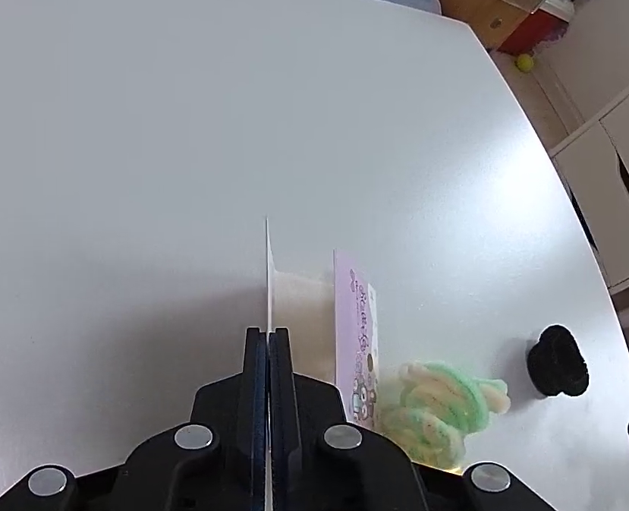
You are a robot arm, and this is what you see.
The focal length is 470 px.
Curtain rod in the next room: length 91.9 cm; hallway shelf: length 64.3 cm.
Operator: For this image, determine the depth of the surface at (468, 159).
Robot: Around 25.3 cm.
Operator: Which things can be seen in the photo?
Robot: A black gripper, a white table, an open box with a purple side, a pastel fuzzy item, a small black object, a yellow ball and a white cabinet
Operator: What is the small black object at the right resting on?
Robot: The white table
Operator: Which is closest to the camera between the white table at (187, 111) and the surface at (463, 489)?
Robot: The surface at (463, 489).
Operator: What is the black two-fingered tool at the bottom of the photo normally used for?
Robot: It is used for gripping and picking up objects.
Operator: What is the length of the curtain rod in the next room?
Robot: 91.9 cm
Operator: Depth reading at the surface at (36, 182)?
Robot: Around 14.2 cm.
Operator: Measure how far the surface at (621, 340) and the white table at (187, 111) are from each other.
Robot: Around 29.6 cm.
